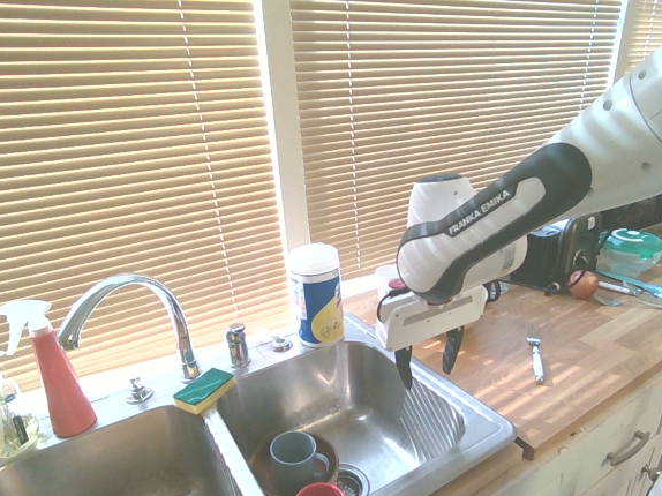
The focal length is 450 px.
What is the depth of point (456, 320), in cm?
74.3
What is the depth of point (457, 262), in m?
0.501
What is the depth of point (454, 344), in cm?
77.5
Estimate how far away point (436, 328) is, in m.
0.727
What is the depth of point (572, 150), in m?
0.401
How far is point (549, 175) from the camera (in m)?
0.408
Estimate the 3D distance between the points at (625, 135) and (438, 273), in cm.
22.1
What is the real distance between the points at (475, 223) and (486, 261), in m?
0.090
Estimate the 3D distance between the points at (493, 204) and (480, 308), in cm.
34.2
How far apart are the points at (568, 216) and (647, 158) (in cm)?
7.7
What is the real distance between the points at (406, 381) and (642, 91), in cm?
52.4
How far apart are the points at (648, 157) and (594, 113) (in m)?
0.061
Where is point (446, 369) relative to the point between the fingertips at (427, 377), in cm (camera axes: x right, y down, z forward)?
3.7, -1.1, 1.3
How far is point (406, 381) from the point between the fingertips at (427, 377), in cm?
5.2
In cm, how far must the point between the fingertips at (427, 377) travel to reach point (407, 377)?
5.9
